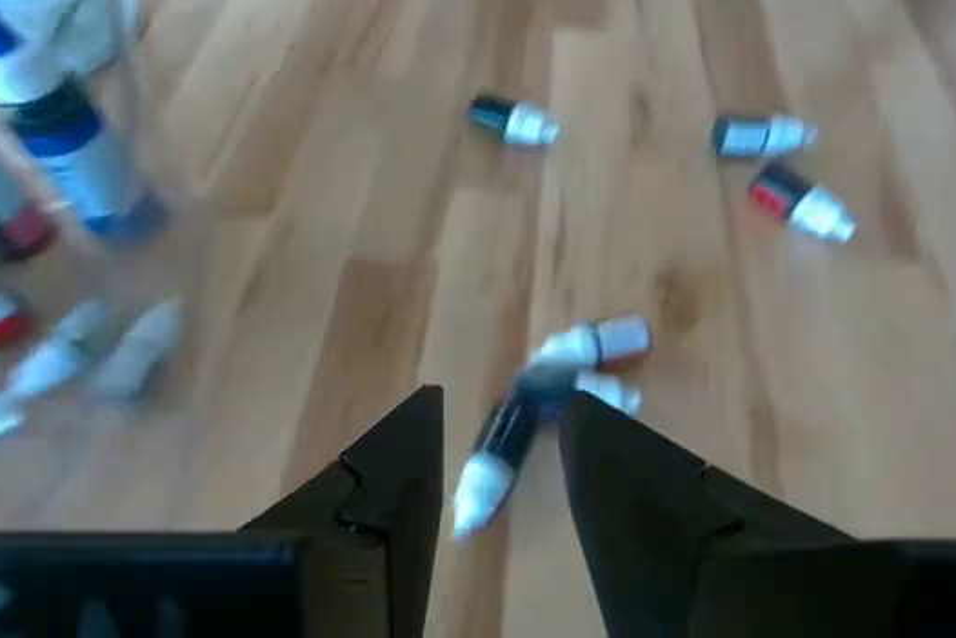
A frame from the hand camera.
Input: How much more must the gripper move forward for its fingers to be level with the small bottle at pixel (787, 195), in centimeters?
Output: 18.4 cm
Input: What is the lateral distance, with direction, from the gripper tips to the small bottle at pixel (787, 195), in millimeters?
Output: 145 mm right
